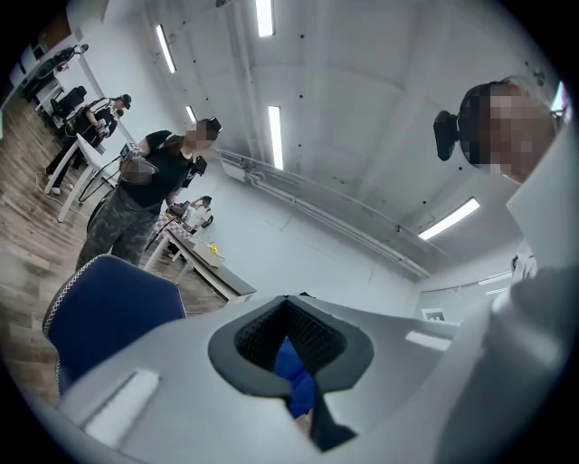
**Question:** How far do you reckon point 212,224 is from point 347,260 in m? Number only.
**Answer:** 3.79

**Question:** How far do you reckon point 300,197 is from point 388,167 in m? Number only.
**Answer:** 2.31

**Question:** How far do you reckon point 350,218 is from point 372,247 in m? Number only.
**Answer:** 1.01

